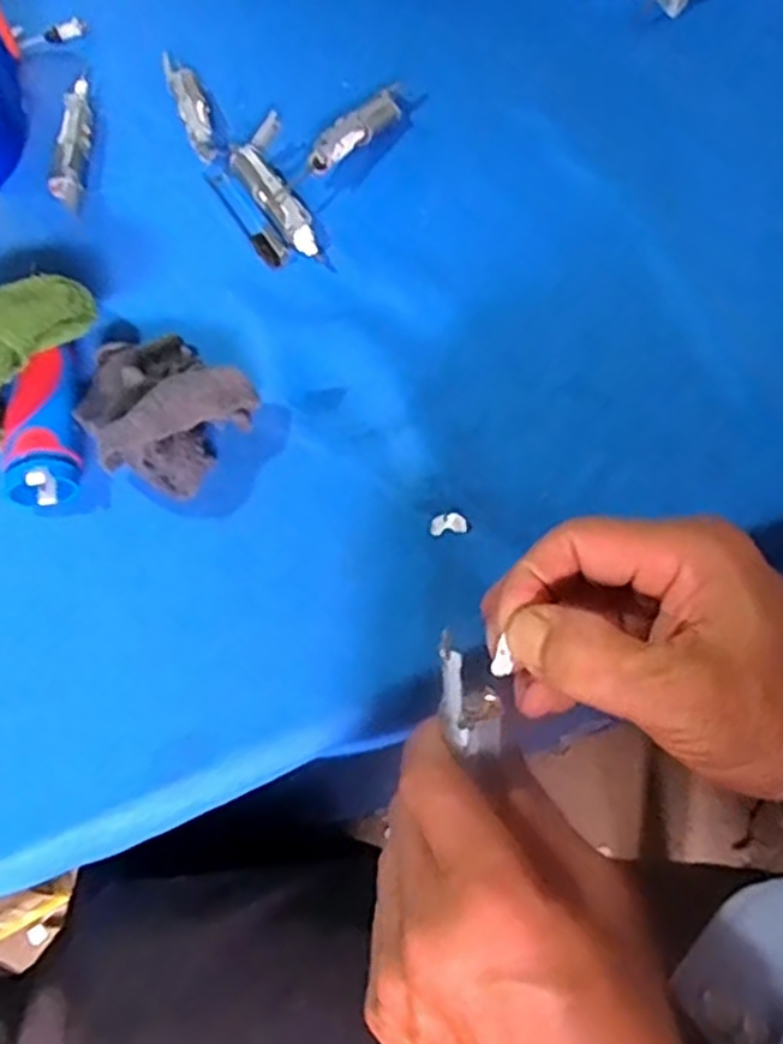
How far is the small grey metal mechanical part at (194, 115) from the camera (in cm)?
55.4
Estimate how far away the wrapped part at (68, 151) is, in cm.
53.4
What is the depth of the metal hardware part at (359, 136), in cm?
52.9
